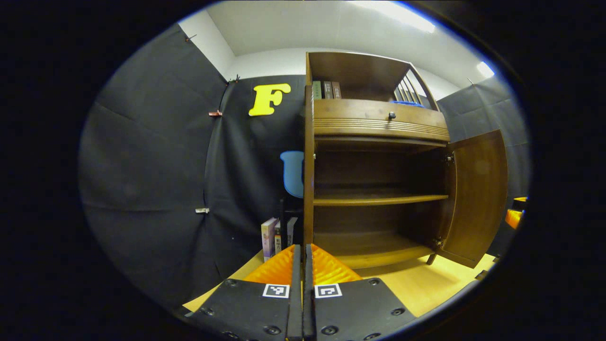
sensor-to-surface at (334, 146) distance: 62.8 cm
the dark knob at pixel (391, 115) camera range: 43.0 cm
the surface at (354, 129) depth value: 46.4 cm
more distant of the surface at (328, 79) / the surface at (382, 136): the surface at (328, 79)
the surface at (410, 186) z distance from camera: 74.9 cm
